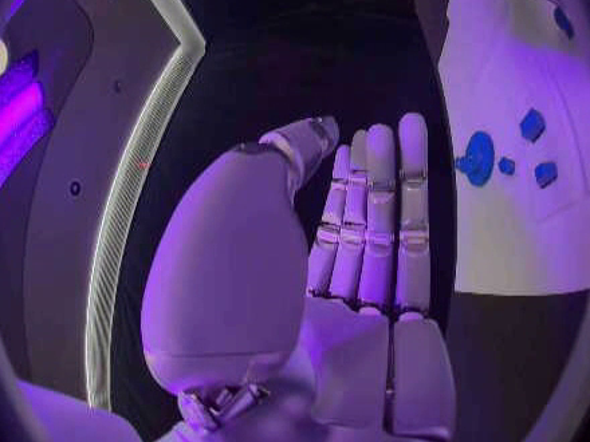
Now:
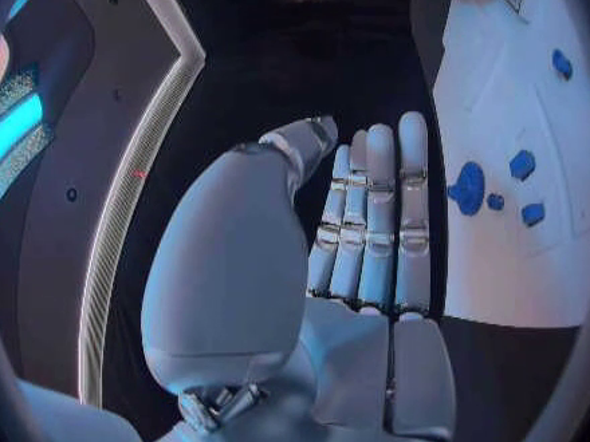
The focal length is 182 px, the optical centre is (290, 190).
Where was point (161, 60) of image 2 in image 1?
[161, 51]
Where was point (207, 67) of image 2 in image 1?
[207, 55]
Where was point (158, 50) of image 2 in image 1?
[158, 40]
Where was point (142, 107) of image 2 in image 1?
[143, 99]
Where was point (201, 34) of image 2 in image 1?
[200, 23]
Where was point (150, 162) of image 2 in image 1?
[153, 153]
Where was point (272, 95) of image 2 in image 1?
[274, 79]
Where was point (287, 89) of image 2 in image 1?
[289, 72]
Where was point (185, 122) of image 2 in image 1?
[186, 111]
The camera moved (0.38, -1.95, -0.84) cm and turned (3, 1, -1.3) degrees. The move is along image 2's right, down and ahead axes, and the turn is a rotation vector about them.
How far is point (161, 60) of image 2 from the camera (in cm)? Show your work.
Match in image 1: (161, 51)
Lens distortion: too large to triangulate
Depth ~ 132.0 cm
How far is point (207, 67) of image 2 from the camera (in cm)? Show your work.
Match in image 1: (207, 55)
Lens distortion: too large to triangulate
Depth ~ 149.7 cm
